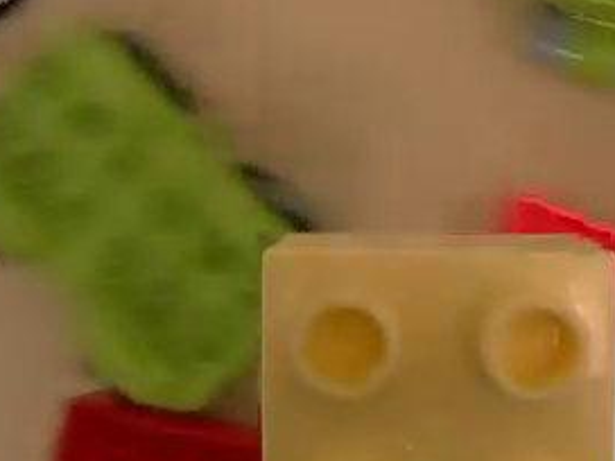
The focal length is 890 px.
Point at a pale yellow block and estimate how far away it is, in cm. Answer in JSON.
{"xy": [439, 367], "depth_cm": 8.0}
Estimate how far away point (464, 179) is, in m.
0.233
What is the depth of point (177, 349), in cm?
21.3
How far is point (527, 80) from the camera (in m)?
0.234
